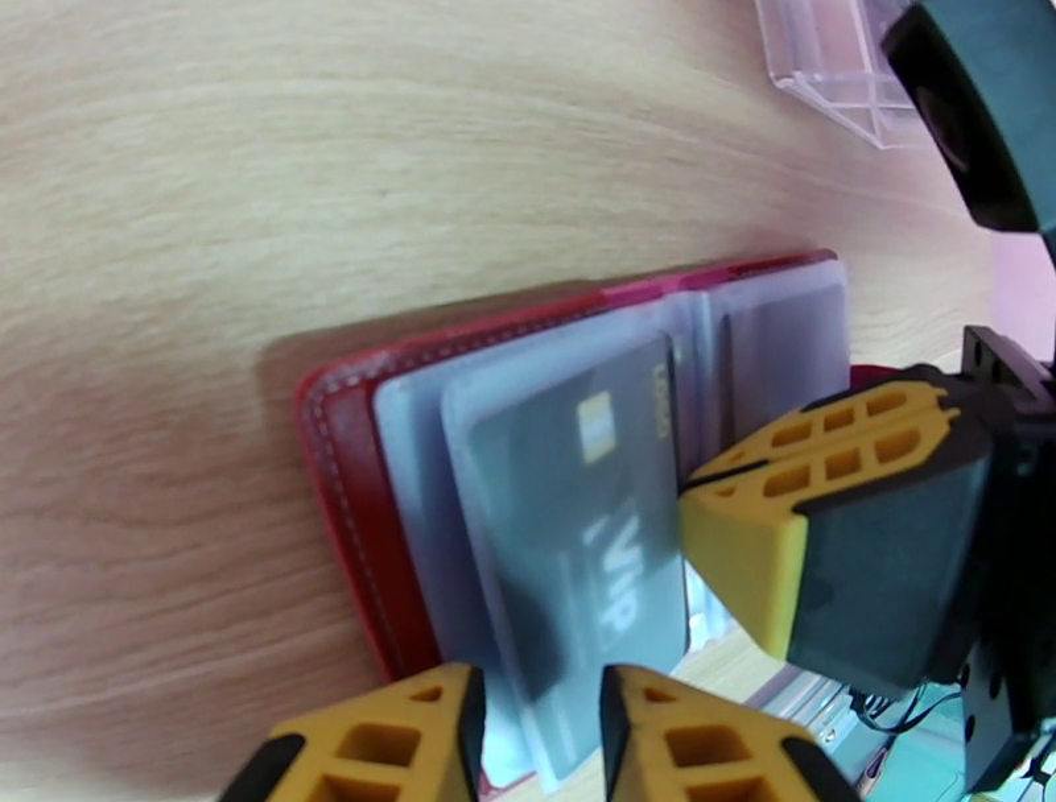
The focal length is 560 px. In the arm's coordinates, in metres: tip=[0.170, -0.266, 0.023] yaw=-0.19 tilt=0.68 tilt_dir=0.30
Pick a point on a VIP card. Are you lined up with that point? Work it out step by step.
VIP card: pixel (581, 526)
Going straight down, the gripper lands at: (524, 668)
Error right in the image: about 0.014 m
Error up in the image: about 0.025 m
Image right, in the arm's axes = (cos(yaw), sin(yaw)) = (cos(-0.19), sin(-0.19)) = (0.982, -0.189)
Image up, in the arm's axes = (-sin(yaw), cos(yaw)) = (0.189, 0.982)
Move = error right * image right + error up * image up = 0.014 * (0.982, -0.189) + 0.025 * (0.189, 0.982) = (0.018, 0.022) m
Goal = tip + move = (0.170, -0.266) + (0.018, 0.022) = (0.188, -0.244) m
Length of the move = sqrt(0.018^2 + 0.022^2) = 0.028 m
Lined up (within 0.02 m)? 0.028 >= 0.02, so no
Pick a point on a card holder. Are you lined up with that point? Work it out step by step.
Card holder: pixel (338, 449)
Going straight down, the gripper lands at: (524, 668)
Error right in the image: about -0.028 m
Error up in the image: about 0.044 m
Image right, in the arm's axes = (cos(yaw), sin(yaw)) = (cos(-0.19), sin(-0.19)) = (0.982, -0.189)
Image up, in the arm's axes = (-sin(yaw), cos(yaw)) = (0.189, 0.982)
Move = error right * image right + error up * image up = -0.028 * (0.982, -0.189) + 0.044 * (0.189, 0.982) = (-0.019, 0.048) m
Goal = tip + move = (0.170, -0.266) + (-0.019, 0.048) = (0.151, -0.218) m
Length of the move = sqrt((-0.019)^2 + 0.048^2) = 0.052 m
Lined up (within 0.02 m)? 0.052 >= 0.02, so no
